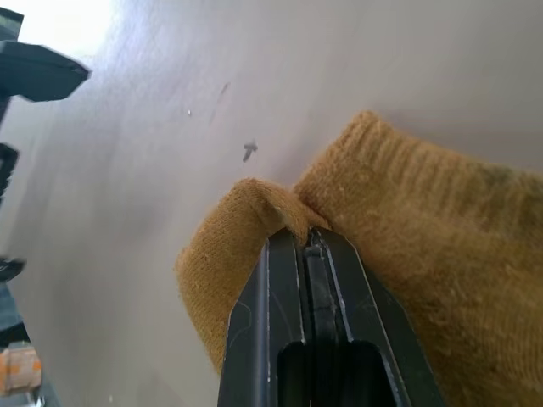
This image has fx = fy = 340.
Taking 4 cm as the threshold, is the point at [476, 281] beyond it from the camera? Yes
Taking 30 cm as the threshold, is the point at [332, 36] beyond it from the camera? No
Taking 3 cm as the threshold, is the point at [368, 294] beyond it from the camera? Yes
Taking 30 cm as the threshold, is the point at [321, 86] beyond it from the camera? No
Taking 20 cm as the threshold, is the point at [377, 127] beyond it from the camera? No
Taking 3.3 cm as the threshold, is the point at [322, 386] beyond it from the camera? Yes
